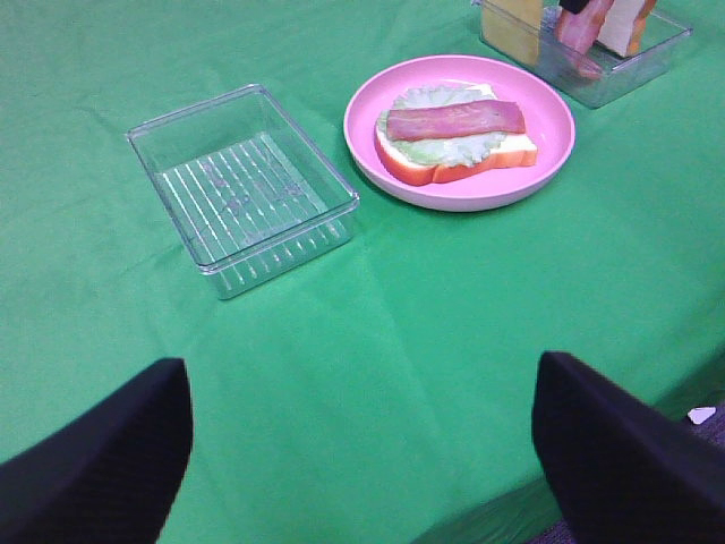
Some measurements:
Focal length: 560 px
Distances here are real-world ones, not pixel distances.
The vector from point [653, 472] to point [169, 163] has a length of 52.0 cm.
The straight-line distance between point [281, 439] and point [247, 468] is 2.7 cm.
The camera depth at point [247, 468] is 35.3 cm.
Measured from the camera, the farther of point [93, 173] and point [324, 461] is point [93, 173].
The distance between the lens and point [546, 494] is 37.0 cm.
